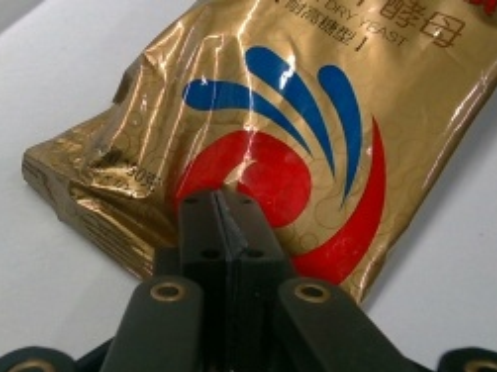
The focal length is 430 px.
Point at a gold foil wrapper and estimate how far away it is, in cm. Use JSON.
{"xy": [296, 101], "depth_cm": 10.2}
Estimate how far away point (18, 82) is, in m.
0.146
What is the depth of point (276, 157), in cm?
9.6
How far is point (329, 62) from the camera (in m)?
0.105
